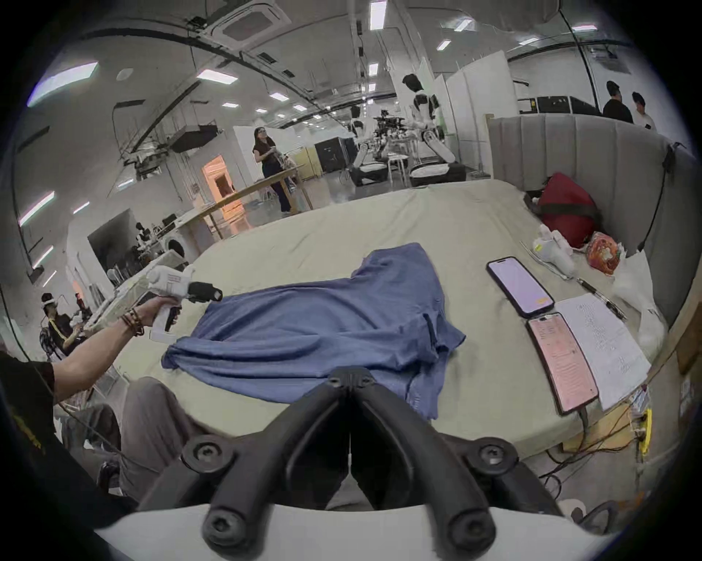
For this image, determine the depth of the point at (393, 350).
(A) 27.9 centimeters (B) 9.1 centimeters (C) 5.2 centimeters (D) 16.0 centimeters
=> A
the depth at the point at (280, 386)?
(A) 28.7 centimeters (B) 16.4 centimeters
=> A
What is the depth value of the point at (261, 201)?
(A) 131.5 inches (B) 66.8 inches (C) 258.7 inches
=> C
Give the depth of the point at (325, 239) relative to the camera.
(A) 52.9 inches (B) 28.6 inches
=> B
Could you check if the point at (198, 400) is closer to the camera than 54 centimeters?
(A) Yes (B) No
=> A
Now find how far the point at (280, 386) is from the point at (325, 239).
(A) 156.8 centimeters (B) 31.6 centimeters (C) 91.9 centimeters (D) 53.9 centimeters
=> D
